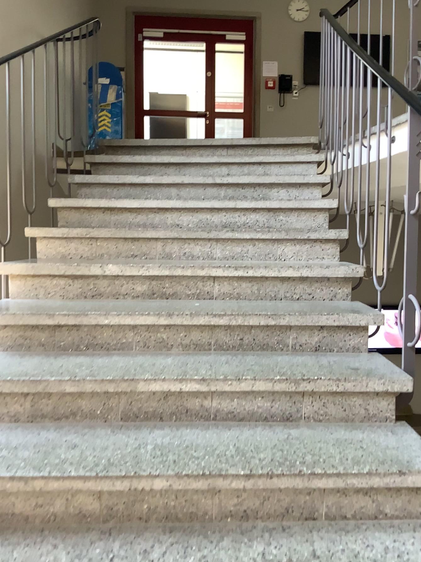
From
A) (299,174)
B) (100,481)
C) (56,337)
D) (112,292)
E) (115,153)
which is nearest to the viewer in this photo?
(100,481)

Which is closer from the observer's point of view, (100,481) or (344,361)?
(100,481)

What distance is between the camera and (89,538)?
4.39ft

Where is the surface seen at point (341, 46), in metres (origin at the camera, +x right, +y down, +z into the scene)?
(0.74, -1.32, 2.79)

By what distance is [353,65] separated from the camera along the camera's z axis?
2702mm

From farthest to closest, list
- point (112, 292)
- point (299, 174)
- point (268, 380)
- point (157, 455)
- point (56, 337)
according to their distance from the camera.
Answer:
point (299, 174)
point (112, 292)
point (56, 337)
point (268, 380)
point (157, 455)

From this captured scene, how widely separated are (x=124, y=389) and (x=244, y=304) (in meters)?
0.66

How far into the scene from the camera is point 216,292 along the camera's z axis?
2.18 meters

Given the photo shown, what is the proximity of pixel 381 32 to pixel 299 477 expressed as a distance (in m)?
2.78

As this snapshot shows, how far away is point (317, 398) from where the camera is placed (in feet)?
5.45

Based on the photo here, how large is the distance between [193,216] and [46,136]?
1.71 meters

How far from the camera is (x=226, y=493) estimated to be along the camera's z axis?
4.55 feet

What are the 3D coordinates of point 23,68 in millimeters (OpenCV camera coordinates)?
(-1172, -1330, 3124)

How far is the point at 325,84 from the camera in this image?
295 centimetres

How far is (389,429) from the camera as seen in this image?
1.63 meters

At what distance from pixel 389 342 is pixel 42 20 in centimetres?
351

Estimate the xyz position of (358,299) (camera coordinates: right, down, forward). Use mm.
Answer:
(628, 79, 2131)

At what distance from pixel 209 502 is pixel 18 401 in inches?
28.1

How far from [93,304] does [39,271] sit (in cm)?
36

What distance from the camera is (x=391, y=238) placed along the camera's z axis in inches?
74.6

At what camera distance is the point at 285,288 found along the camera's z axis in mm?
2203

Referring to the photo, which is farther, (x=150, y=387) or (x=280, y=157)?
(x=280, y=157)

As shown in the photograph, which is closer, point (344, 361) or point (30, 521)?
point (30, 521)
